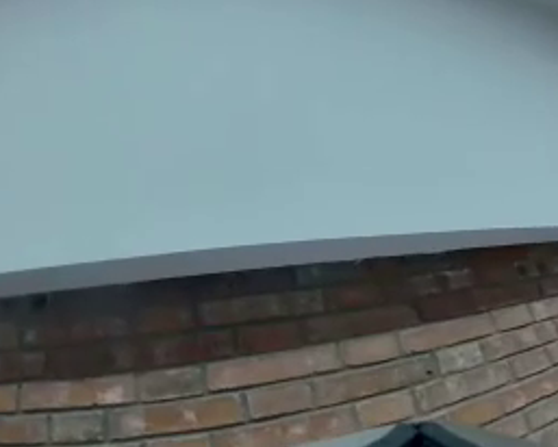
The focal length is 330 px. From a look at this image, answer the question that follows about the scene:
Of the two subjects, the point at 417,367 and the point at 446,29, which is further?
the point at 446,29

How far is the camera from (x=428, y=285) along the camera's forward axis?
642 mm

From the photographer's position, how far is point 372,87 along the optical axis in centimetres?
78.0

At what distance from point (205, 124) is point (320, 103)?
24.8 centimetres

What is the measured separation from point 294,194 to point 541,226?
0.550m

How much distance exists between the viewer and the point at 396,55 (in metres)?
0.882

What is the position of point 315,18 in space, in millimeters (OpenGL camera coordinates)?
(75, 629, -956)

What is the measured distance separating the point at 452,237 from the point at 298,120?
1.308 ft

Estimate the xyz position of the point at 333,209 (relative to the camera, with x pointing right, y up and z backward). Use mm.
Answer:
(92, 26, -573)

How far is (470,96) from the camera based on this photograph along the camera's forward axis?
2.669 feet

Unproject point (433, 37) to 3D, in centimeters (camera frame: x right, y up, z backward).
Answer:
(47.6, 66.2, -98.3)

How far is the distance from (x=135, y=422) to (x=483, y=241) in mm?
747

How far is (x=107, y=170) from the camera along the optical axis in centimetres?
61.2

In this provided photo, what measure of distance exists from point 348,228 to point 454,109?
1.677ft

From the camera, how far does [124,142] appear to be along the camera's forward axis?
649 mm

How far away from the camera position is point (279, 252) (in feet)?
1.861

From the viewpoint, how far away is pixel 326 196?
0.589 m

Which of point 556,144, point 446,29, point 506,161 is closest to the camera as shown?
point 506,161

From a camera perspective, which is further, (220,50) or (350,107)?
(220,50)

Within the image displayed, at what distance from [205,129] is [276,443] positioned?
0.585m

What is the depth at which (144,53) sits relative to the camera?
811mm

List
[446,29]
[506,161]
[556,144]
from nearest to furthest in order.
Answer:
[506,161]
[556,144]
[446,29]

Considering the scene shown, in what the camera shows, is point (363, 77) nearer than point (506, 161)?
No
